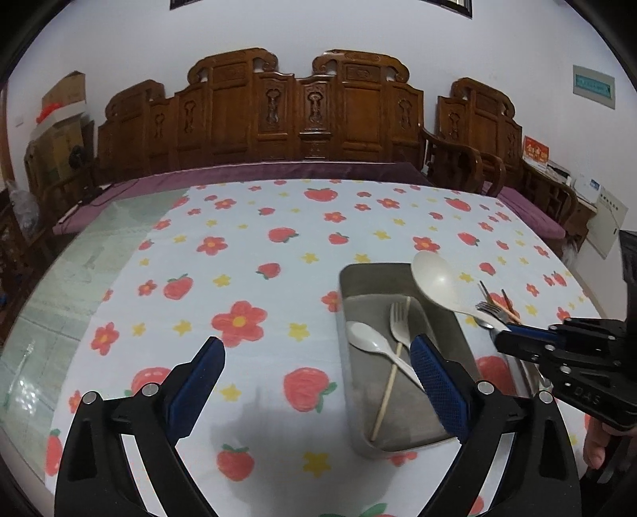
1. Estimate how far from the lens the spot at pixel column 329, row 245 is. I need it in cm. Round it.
The spot at pixel column 329, row 245 sits about 41 centimeters away.
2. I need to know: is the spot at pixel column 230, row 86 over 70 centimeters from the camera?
Yes
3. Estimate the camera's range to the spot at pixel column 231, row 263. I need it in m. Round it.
Depth: 0.37 meters.
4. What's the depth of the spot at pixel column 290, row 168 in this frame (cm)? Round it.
Roughly 105 centimeters.
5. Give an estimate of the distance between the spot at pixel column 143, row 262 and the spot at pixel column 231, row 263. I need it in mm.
Best guess: 184 millimeters.
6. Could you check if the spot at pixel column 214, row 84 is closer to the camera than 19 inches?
No
